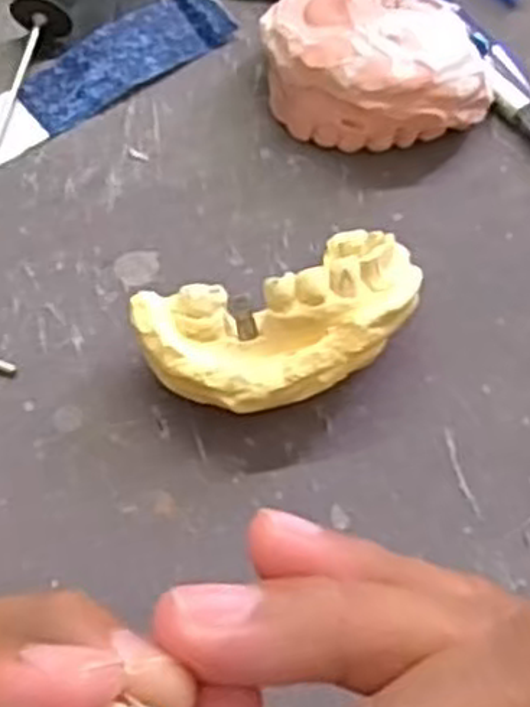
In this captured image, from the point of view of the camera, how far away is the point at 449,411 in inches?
9.40

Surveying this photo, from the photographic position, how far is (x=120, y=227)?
0.829 feet

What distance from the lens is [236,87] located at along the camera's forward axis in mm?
279

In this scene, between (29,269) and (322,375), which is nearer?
(322,375)

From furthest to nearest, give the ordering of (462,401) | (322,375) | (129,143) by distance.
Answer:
(129,143)
(462,401)
(322,375)

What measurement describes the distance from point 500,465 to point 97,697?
13.6 cm

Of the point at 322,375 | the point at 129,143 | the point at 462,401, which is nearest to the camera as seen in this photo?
the point at 322,375

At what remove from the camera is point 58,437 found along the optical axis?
22.4 cm

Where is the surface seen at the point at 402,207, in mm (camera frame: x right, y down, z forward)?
(37, -40, 265)

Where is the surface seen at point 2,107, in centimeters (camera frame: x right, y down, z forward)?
(-7.2, -6.8, 26.4)

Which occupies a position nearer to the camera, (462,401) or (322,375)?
(322,375)

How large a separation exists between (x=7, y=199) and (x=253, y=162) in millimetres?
67

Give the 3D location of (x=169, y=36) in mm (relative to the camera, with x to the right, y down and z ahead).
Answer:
(-28, -92, 280)

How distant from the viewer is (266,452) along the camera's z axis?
0.751 ft

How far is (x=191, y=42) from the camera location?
0.922 feet

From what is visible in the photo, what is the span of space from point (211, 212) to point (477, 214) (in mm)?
72

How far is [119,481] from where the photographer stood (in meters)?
0.22

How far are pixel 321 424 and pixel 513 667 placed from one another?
110 millimetres

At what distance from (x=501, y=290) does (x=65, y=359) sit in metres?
0.11

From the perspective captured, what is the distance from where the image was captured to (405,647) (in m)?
0.14

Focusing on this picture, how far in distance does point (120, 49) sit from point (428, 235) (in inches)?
3.98

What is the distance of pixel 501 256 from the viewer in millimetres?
262

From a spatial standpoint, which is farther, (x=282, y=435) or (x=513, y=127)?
(x=513, y=127)
